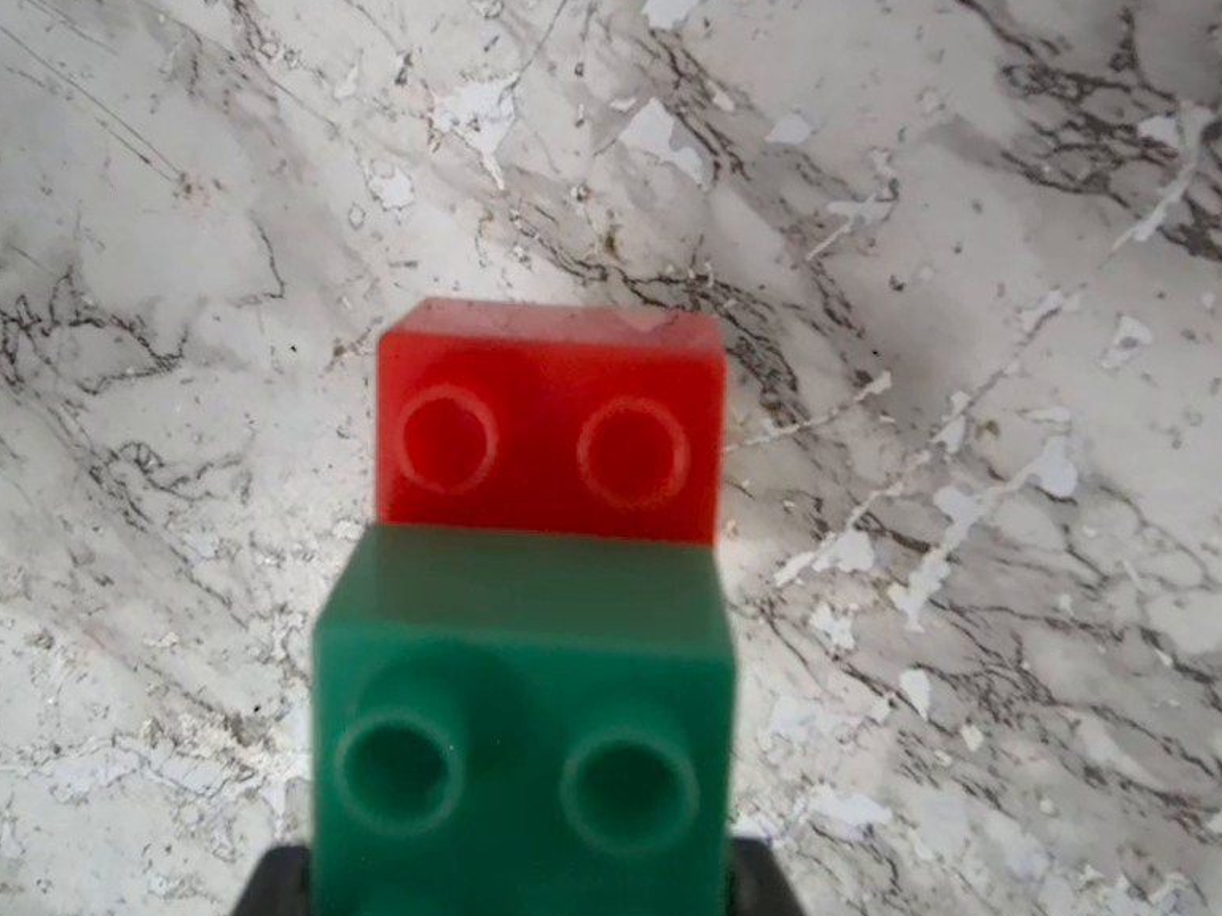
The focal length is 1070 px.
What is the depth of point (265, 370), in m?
0.224
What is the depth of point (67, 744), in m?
0.247
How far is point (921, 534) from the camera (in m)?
0.206
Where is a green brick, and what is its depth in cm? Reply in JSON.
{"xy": [524, 666], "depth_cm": 7.6}
